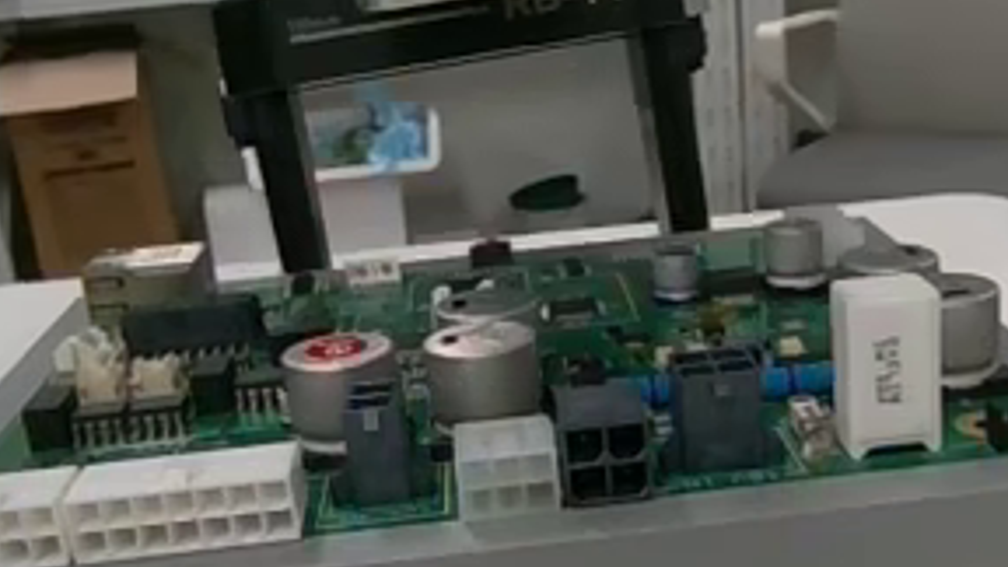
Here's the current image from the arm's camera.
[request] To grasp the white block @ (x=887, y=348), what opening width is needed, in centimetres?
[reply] The breadth of the white block @ (x=887, y=348) is about 1.5 centimetres.
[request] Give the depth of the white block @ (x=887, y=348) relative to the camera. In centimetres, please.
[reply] The white block @ (x=887, y=348) is at a depth of 19.3 centimetres.
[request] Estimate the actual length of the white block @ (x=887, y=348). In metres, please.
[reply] The span of the white block @ (x=887, y=348) along its longest direction is 0.025 metres.
